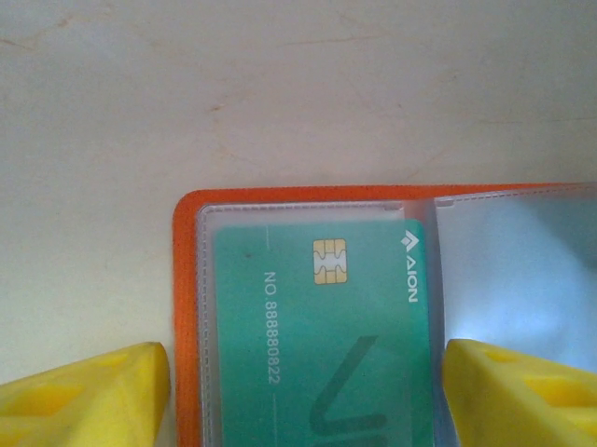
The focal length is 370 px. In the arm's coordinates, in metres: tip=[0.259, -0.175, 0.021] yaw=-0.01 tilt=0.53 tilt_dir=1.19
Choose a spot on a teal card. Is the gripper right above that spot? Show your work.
Teal card: pixel (322, 302)
Spot straight below the gripper: (305, 359)
Offset right in the image ≈ 0.004 m
Offset up in the image ≈ 0.014 m
Image right, in the arm's axes = (cos(yaw), sin(yaw)) = (cos(-0.01), sin(-0.01)) = (1.000, -0.010)
Image up, in the arm's axes = (-sin(yaw), cos(yaw)) = (0.010, 1.000)
Move = offset right · image right + offset up · image up = 0.004 · (1.000, -0.010) + 0.014 · (0.010, 1.000) = (0.004, 0.014) m
Target = tip + move = (0.259, -0.175) + (0.004, 0.014) = (0.263, -0.161) m
Length of the move = √(0.004² + 0.014²) = 0.015 m
Lined up (within 0.02 m)? 0.015 < 0.02, so yes
